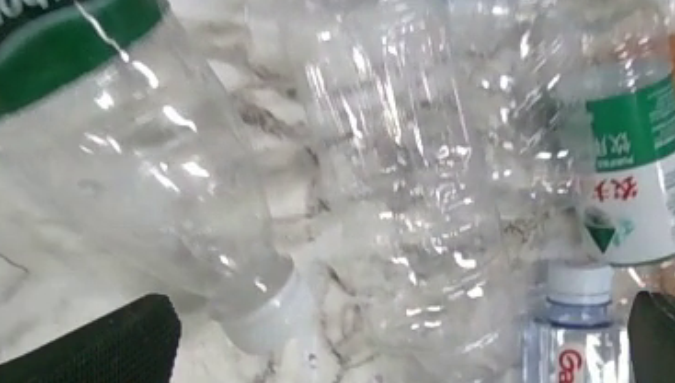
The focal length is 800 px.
the point at 365,113 camera distance (inches) ... 14
the point at 606,133 / the point at 286,104 distance (inches) ... 6
the point at 434,301 ↔ the point at 365,113 distance (inches) ... 4
distance camera to the point at 434,301 (inches) ... 15
line length the point at 434,205 to the point at 578,153 (inches) ... 3
